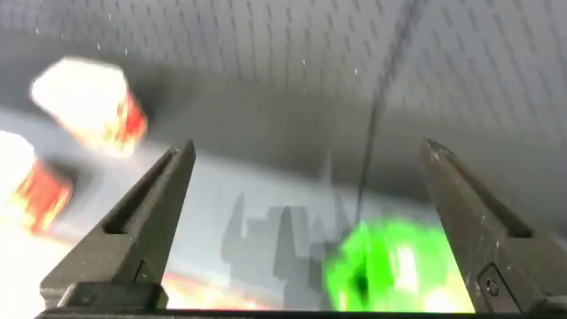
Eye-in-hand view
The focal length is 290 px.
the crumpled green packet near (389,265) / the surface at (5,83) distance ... 615 millimeters.
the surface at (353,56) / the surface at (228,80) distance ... 191 millimeters.
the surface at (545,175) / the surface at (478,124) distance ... 98 millimeters.
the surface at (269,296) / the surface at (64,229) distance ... 237 millimeters.
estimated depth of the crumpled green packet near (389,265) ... 184 millimeters.
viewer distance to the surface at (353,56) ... 367 millimeters.
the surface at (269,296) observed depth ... 270 millimeters.
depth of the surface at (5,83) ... 457 millimeters.
